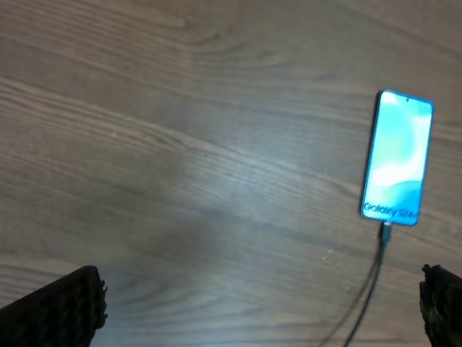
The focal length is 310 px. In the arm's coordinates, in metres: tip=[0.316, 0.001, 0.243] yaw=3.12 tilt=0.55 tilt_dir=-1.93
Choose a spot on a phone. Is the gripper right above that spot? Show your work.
Phone: at (403, 117)
Going straight down, the gripper lands at: (206, 218)
Gap right in the picture ≈ 0.235 m
Gap up in the picture ≈ 0.123 m
Picture right, in the arm's axes = (cos(yaw), sin(yaw)) = (cos(3.12), sin(3.12)) = (-1.000, 0.022)
Picture up, in the arm's axes = (-sin(yaw), cos(yaw)) = (-0.022, -1.000)
Move = gap right × picture right + gap up × picture up = 0.235 × (-1.000, 0.022) + 0.123 × (-0.022, -1.000) = (-0.238, -0.118) m
Target = tip + move = (0.316, 0.001) + (-0.238, -0.118) = (0.078, -0.117) m
Length of the move = √((-0.238)² + (-0.118)²) = 0.266 m
Lined up (within 0.02 m)? 0.266 ≥ 0.02, so no
